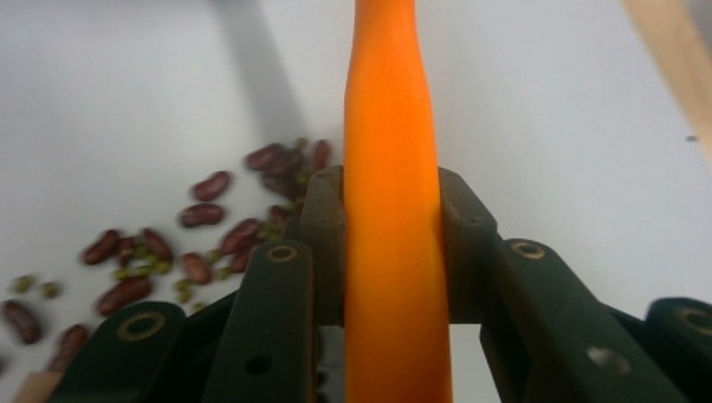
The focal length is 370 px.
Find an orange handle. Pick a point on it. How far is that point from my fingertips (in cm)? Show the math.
Where the fingertips would meet: pixel (384, 222), depth ≈ 11.2 cm
Orange handle: pixel (397, 293), depth ≈ 7.0 cm
Ahead = object depth - fingertip depth = 7.0 - 11.2 = -4.2 cm
Right of the fingertips ≈ -0.1 cm
Down from the fingertips ≈ 1.1 cm
Total distance = sqrt(ahead^2 + right^2 + down^2) = sqrt((-4.2)^2 + (-0.1)^2 + 1.1^2) = 4.3 cm
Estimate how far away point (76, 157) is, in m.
0.126
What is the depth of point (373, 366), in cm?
6.8
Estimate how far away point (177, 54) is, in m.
0.144
